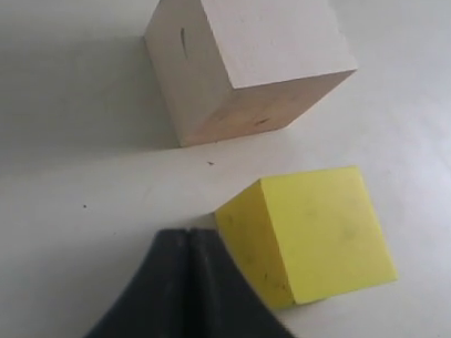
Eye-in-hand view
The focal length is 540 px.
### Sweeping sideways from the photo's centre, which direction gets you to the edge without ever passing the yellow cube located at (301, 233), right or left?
left

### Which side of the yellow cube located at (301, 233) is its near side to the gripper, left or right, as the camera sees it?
left

